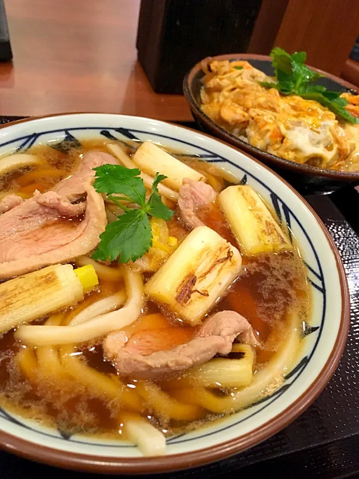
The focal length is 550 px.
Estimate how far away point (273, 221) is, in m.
0.293
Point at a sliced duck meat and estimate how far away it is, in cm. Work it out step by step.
Position in the image: (181, 356)
Endpoints: (109, 360), (251, 330)
Apparent span = sqrt((251 - 109)^2 + (360 - 330)^2) = 145 px
Actual span: about 6.0 cm
Depth = focal length * actual span / apparent span = 550 * 6.0 / 145 = 22.8 cm
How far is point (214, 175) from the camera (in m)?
0.320
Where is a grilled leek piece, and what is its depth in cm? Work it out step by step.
Position in the image: (195, 275)
Endpoints: (166, 305), (226, 242)
Apparent span = sqrt((226 - 166)^2 + (305 - 242)^2) = 87 px
Actual span: about 4.0 cm
Depth = focal length * actual span / apparent span = 550 * 4.0 / 87 = 25.3 cm
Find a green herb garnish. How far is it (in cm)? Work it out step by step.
Position in the image: (132, 220)
Endpoints: (126, 262), (129, 169)
Apparent span = sqrt((129 - 126)^2 + (262 - 169)^2) = 93 px
Actual span: about 4.4 cm
Depth = focal length * actual span / apparent span = 550 * 4.4 / 93 = 26.0 cm
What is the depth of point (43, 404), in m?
0.211
